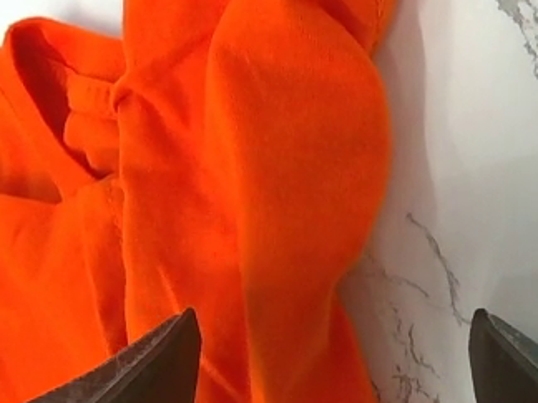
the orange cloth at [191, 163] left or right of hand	Left.
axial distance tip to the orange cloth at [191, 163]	47 mm.
